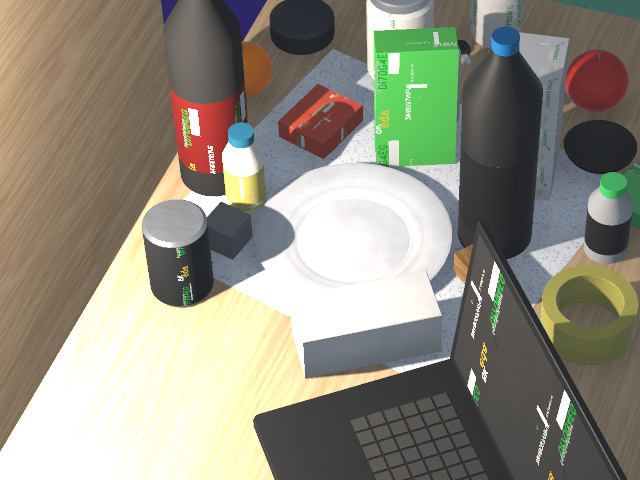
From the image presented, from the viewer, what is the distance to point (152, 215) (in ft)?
6.962

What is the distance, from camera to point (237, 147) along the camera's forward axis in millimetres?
2187

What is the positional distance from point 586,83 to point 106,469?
2.526 feet

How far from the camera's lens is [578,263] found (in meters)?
2.201

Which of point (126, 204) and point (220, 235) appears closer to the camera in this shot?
point (220, 235)

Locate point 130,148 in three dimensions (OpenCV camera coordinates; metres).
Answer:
(-0.285, -0.138, 2.829)

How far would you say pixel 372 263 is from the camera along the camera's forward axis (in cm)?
220.5

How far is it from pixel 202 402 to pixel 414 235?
0.339 meters

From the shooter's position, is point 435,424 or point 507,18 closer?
point 435,424

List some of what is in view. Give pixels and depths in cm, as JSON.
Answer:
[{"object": "box", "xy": [415, 96], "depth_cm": 222.9}]

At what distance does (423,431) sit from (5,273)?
734 millimetres

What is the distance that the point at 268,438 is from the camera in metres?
2.029

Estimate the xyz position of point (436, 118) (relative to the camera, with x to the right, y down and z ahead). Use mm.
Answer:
(140, -146, 2257)

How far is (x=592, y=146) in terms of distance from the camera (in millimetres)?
2324

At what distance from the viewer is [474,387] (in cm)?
203.8

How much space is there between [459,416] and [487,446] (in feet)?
0.162

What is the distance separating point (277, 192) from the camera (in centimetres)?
227.2
